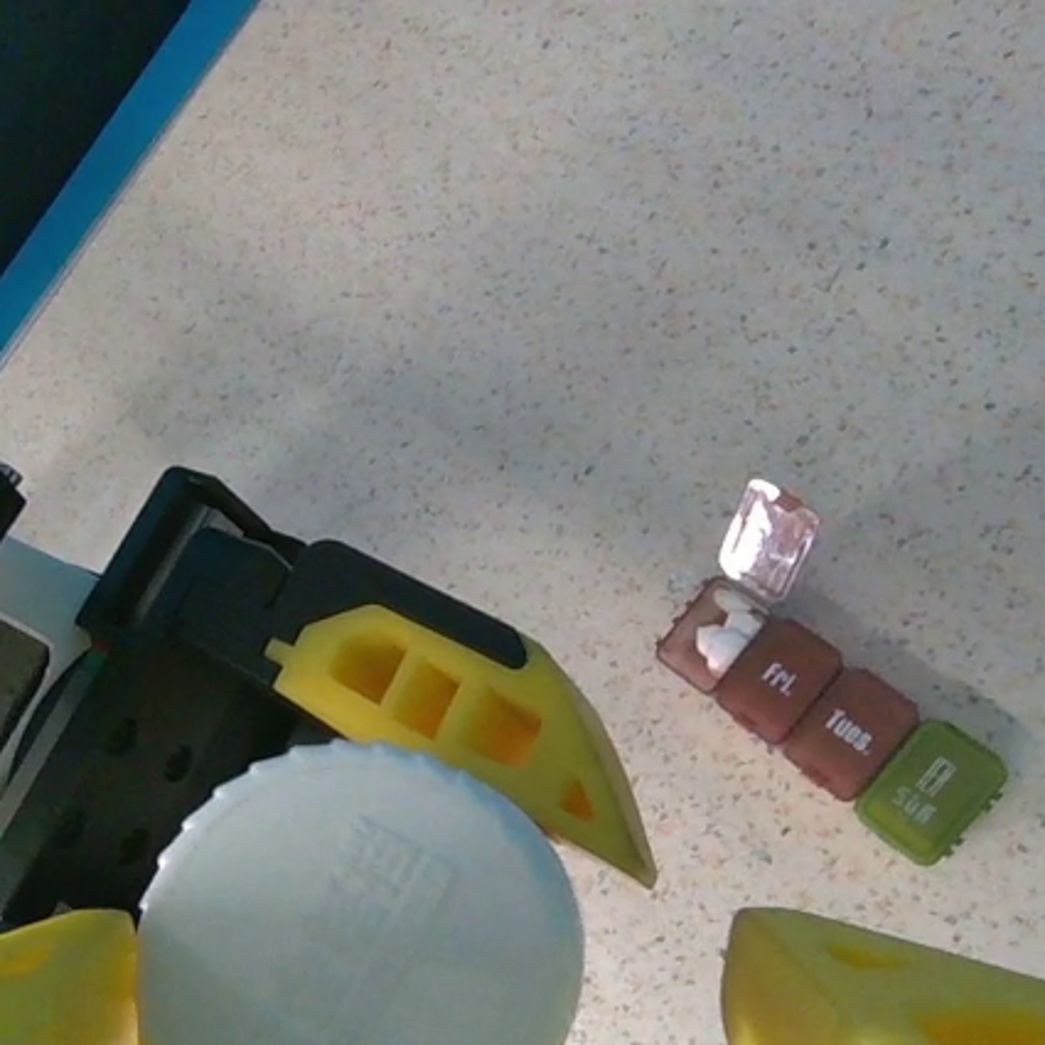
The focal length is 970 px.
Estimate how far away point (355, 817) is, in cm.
9.0
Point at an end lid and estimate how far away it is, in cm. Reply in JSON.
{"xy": [770, 527], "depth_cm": 32.3}
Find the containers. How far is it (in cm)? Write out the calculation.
Position in the image: (832, 714)
Edges: (720, 572), (997, 793)
Size in the image = sqrt((997 - 720)^2 + (793 - 572)^2) = 354 px
True size: about 11.2 cm
Depth = focal length * true size / size in the image = 970 * 11.2 / 354 = 30.7 cm
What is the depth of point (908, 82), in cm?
38.2
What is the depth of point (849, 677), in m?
0.318
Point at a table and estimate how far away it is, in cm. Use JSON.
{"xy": [662, 220], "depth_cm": 42.2}
